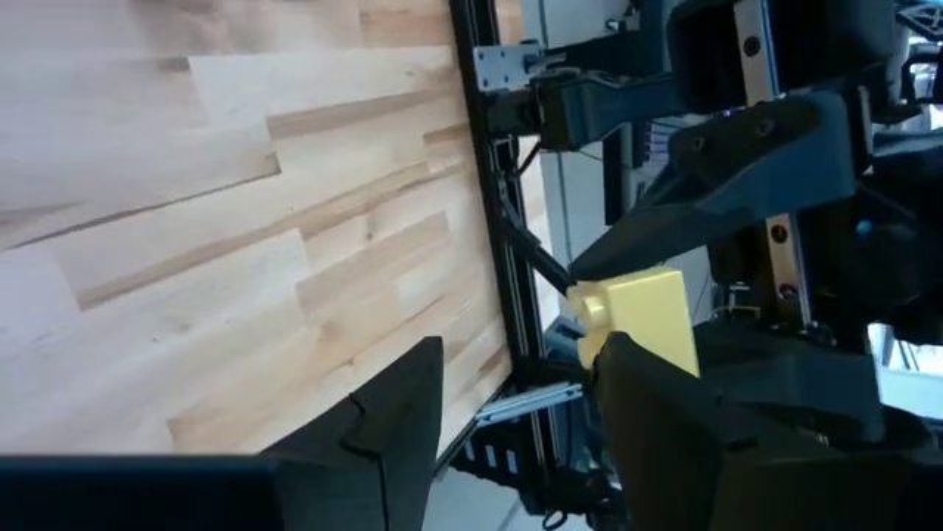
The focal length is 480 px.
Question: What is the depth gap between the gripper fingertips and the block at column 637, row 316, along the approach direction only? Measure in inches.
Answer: 0.4 inches along the approach axis.

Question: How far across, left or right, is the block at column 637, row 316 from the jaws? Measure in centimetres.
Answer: 3.0 centimetres right, approximately.

